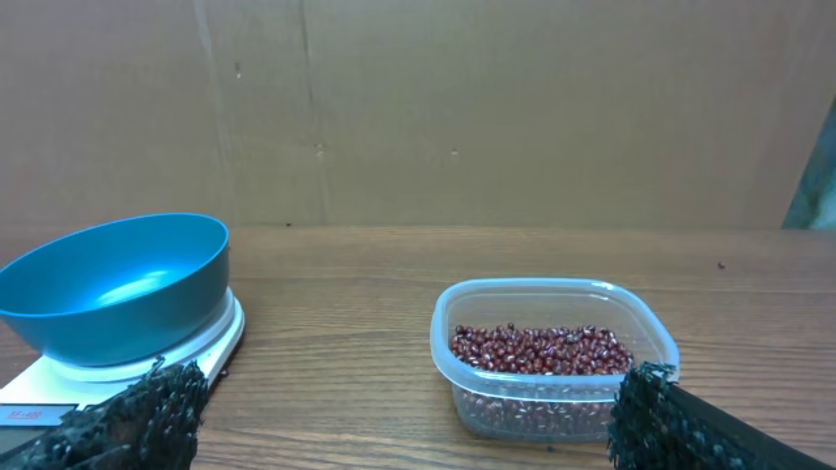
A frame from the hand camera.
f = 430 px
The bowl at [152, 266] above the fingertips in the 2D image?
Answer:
yes
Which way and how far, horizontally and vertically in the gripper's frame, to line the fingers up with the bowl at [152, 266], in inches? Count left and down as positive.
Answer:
[+10.3, +5.3]
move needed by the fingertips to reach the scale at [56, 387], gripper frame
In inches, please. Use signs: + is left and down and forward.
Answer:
[+10.8, +6.7, +6.7]
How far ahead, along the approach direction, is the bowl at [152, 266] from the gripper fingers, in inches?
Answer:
11.5
